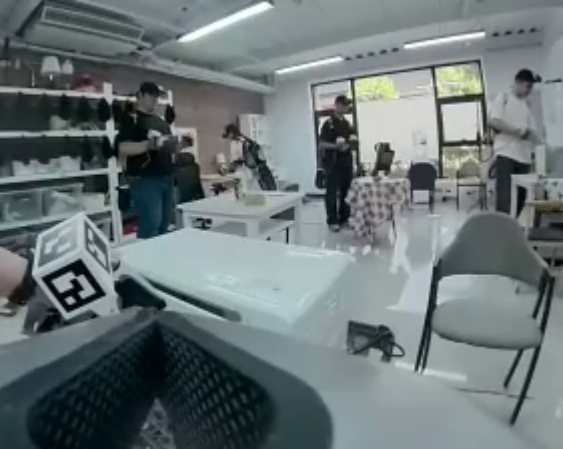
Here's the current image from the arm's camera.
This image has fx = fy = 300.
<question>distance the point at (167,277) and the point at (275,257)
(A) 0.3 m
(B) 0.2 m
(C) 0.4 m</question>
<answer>B</answer>
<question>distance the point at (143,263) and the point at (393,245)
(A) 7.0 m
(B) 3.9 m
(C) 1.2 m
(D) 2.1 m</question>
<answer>B</answer>
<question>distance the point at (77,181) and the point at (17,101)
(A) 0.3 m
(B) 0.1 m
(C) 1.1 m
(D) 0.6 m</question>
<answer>C</answer>
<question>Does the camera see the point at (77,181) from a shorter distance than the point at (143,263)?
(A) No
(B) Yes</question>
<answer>A</answer>
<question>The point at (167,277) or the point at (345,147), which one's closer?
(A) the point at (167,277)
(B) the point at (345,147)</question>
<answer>A</answer>
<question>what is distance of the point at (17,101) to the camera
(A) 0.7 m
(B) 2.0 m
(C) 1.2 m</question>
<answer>B</answer>
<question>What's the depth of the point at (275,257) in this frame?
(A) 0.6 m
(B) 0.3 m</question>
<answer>A</answer>
